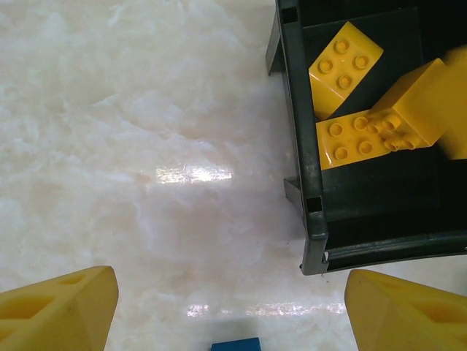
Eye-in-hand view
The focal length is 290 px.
the yellow lego at 351,54 left or right of hand = right
Hand cam up/down from the gripper axis for the yellow lego at 351,54 = up
the yellow lego at 351,54 forward distance from tips along the gripper's pointing direction (cm) = 13.3
